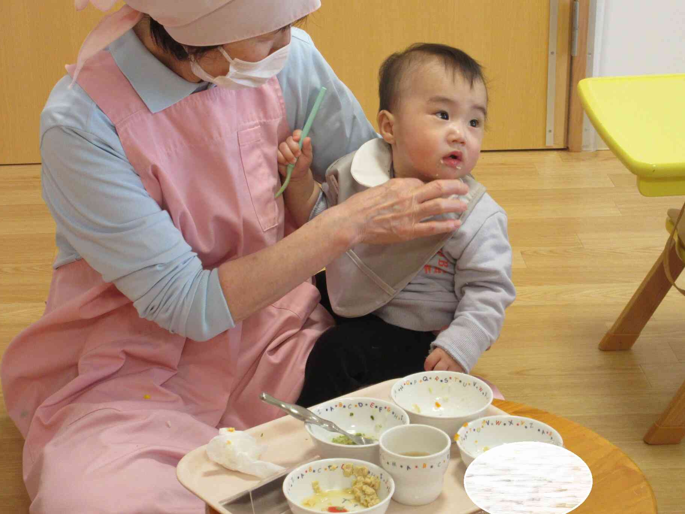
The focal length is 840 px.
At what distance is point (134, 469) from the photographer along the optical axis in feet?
4.23

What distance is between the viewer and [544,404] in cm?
184

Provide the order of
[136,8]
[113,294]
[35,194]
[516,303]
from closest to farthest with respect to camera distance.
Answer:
[136,8], [113,294], [516,303], [35,194]

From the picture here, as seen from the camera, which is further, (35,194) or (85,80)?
(35,194)

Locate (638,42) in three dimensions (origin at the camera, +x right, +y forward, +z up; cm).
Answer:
(106, 299, 77)

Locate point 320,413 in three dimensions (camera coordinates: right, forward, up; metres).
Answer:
(-0.03, 1.11, -0.21)

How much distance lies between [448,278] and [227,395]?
445mm

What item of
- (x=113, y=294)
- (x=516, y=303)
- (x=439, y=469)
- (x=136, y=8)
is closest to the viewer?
(x=439, y=469)

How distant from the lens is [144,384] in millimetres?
1448

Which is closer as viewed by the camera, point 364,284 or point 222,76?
point 222,76

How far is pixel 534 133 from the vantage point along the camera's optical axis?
320 centimetres

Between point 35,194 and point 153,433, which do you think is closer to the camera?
point 153,433

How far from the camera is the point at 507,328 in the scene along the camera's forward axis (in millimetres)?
2143

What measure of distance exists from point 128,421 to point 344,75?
204 centimetres

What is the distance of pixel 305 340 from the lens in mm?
1548

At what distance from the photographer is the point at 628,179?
2938 mm

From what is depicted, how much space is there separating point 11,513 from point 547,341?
126 cm

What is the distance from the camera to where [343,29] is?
10.1 ft

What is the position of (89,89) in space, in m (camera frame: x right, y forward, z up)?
(-0.39, 1.30, 0.26)

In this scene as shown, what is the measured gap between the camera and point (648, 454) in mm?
1677

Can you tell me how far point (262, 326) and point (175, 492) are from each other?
1.16 ft

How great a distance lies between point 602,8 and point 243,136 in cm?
199

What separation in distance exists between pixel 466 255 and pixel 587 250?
1157 mm
